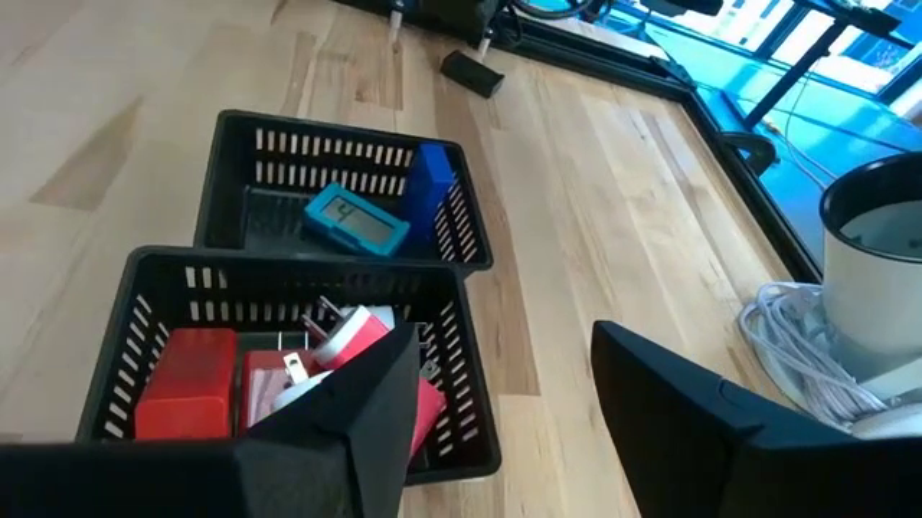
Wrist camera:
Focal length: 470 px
Does the blue block @ (430, 180) appear on the left or right relative to the tool tip?
Left.

Compared with the jaws, is the red block @ (183, 405) on the left or the right?
Left.

Find how much the red block @ (183, 405) is above or below the end effector axis, per the wrist camera. Round it.
Down: 0.05 meters.

If the gripper moves 0.05 meters in the direction it points, is it still short of the red block @ (183, 405), or not? (Y/N)
N.

